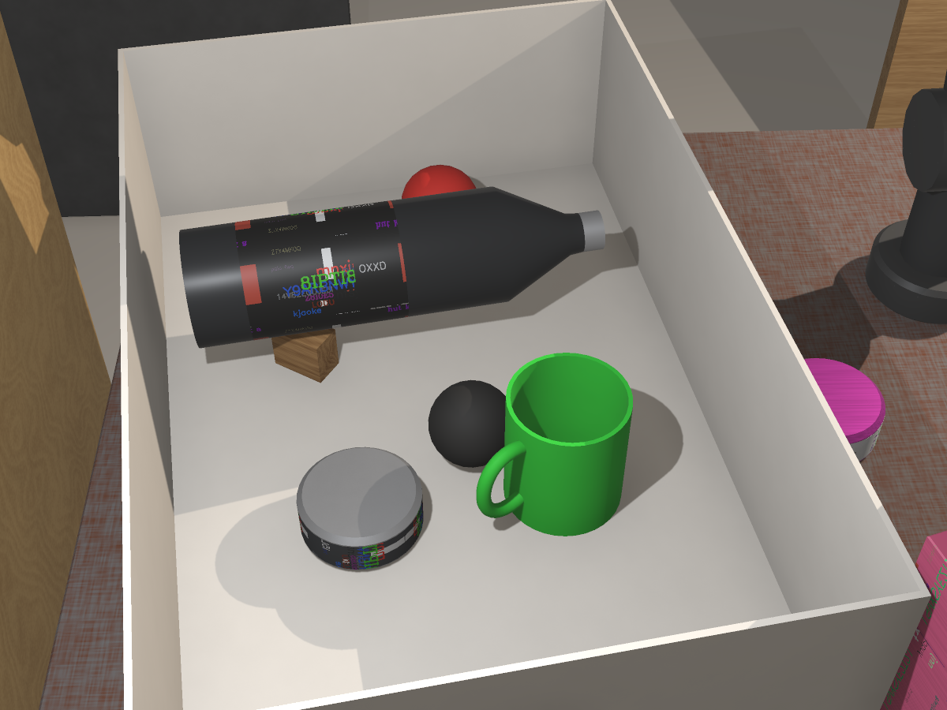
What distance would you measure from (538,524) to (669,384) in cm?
17.4

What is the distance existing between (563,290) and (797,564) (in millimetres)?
332

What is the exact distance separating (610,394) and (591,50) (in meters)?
0.359

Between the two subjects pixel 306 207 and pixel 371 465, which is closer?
pixel 371 465

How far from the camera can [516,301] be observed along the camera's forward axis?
1.038m

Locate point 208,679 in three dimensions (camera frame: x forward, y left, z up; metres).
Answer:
(0.795, 0.166, -0.203)

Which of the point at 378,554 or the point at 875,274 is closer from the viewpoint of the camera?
the point at 378,554

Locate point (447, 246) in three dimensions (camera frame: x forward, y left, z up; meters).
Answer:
(0.912, 0.018, 0.078)

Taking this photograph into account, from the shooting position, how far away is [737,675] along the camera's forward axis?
0.659 m

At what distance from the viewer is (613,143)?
3.572 feet

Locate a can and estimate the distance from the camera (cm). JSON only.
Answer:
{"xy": [360, 508], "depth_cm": 84.5}

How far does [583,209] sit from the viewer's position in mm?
1121

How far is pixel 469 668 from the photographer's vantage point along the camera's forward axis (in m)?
0.800

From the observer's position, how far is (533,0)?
2.937 meters

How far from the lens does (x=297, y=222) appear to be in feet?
3.002

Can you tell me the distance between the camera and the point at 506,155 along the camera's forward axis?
114.2 cm

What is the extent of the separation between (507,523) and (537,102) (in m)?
0.409

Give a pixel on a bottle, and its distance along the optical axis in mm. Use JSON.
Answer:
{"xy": [372, 262], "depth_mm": 905}

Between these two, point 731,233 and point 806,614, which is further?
point 731,233
